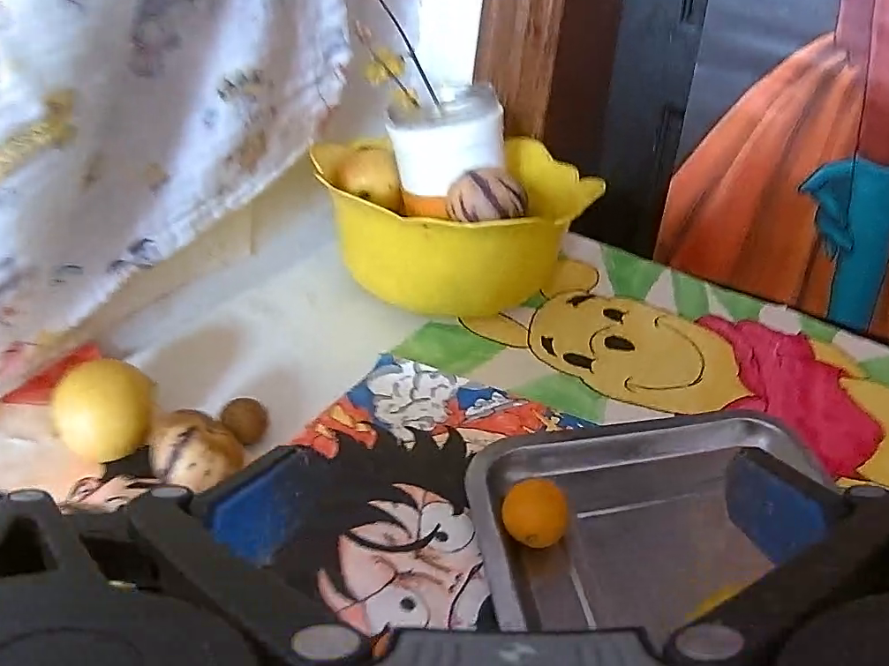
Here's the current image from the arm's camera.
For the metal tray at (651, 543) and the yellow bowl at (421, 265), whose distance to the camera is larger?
The yellow bowl lies farther out.
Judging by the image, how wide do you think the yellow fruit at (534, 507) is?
The yellow fruit at (534, 507): about 3.3 centimetres.
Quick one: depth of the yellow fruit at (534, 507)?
It's 30.5 centimetres away.
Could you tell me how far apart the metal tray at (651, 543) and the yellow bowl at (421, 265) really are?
Around 23.6 centimetres, point to point.
